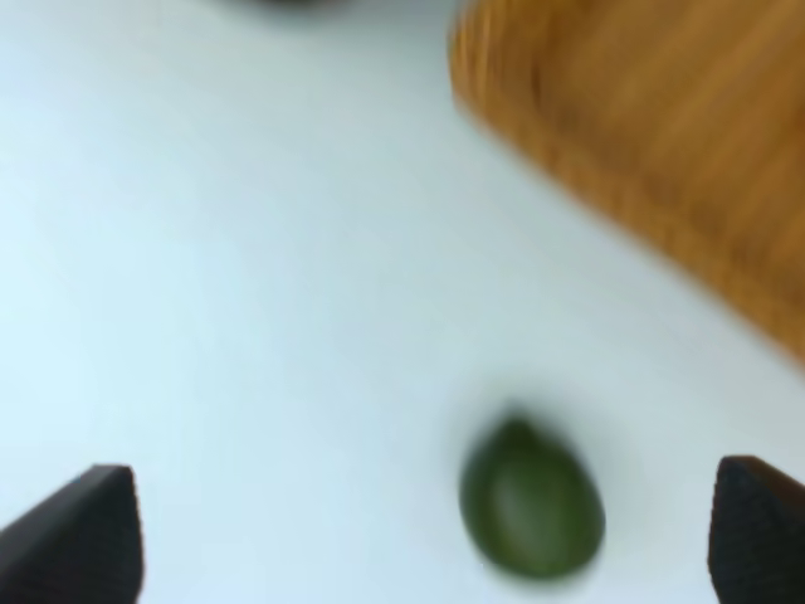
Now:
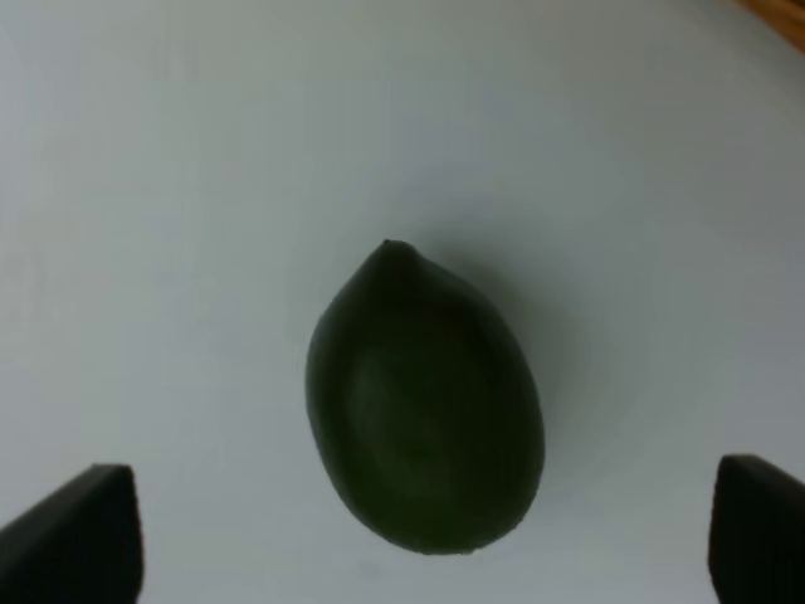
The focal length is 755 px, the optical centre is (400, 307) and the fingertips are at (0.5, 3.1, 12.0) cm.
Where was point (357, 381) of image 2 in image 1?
[498, 485]
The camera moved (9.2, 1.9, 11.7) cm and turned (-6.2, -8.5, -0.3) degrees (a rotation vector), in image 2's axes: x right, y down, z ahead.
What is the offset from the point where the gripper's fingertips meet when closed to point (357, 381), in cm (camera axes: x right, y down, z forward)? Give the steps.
Same point in image 1: (498, 485)
Lens distortion: small
With the camera's turn undone = (498, 485) rotated by (6.2, 8.5, 0.3) degrees = (611, 405)
Parallax in x = 611 - 357 = 254 px
Pixels from centre = 611 - 400 = 211 px
Depth = (focal length · move right - pixels from centre · move ahead) / parallax = (755 · 9.2 - 211 · 11.7) / 254 = (6946 - 2468.7) / 254 = 4477.3 / 254 = 17.6 cm
Right of the camera = (x - centre x) · depth / focal length = (357 - 400) · 17.6 / 755 = -1.0 cm
Down from the camera = (y - centre y) · depth / focal length = (381 - 307) · 17.6 / 755 = 1.7 cm
From the fingertips = (right, down, depth) - fingertips = (-1.0, 1.7, 17.6) - (0.5, 3.1, 12.0) = (-1.5, -1.4, 5.6) cm
Would the fingertips close on that exact spot? no
